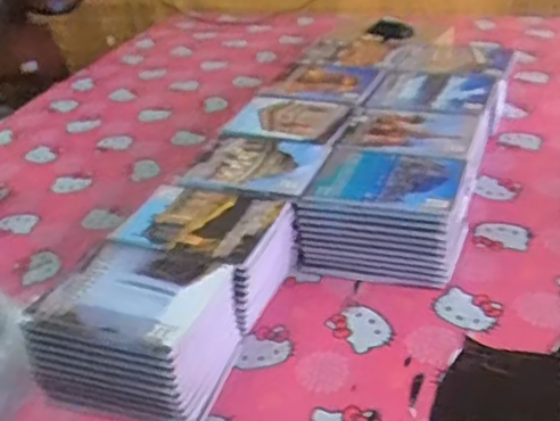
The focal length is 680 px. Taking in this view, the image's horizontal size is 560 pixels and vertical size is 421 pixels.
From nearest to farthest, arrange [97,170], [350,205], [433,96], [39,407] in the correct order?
[39,407] → [350,205] → [433,96] → [97,170]

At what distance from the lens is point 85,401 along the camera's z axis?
0.757 meters

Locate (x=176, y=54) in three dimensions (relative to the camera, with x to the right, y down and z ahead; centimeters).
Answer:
(-29.2, -44.3, 191.9)

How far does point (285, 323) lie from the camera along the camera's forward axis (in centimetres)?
88.6

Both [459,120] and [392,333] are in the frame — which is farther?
[459,120]

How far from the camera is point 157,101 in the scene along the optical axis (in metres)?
1.608

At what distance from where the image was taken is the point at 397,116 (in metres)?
1.156

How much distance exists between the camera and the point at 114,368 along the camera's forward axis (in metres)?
0.725

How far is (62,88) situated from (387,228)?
1.163 meters

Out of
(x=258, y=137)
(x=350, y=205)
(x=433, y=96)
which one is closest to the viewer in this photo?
(x=350, y=205)

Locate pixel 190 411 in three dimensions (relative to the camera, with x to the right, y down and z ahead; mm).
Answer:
(-98, 221, 741)

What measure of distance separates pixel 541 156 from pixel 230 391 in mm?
795

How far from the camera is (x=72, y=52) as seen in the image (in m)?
2.517

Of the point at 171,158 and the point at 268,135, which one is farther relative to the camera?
the point at 171,158

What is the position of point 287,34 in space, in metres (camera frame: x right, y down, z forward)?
(0.020, -0.492, 1.909)

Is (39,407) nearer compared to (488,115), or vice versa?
(39,407)

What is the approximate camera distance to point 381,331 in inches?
34.10

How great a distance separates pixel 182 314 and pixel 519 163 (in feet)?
2.494

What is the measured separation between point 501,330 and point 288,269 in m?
0.296

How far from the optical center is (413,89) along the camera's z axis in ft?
4.092

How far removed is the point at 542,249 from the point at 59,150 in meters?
0.993

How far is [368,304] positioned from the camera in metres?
0.914

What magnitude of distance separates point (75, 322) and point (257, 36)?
1377 millimetres
